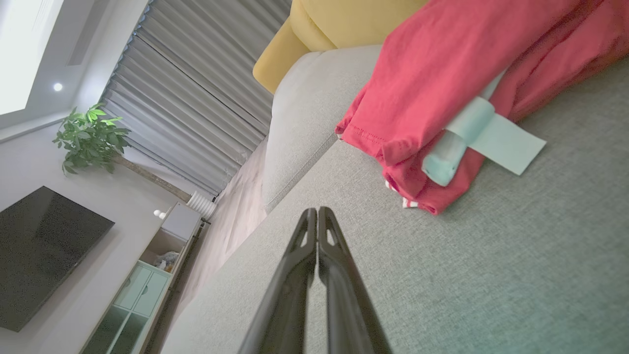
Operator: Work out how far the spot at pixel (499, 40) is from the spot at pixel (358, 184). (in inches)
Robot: approx. 6.1 in
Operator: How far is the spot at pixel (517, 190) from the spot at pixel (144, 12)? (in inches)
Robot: approx. 160.9 in
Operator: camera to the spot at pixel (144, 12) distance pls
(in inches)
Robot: approx. 110.1 in
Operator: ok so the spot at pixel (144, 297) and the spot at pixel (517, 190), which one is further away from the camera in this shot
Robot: the spot at pixel (144, 297)
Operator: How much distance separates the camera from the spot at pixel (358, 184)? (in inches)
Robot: approx. 10.0 in
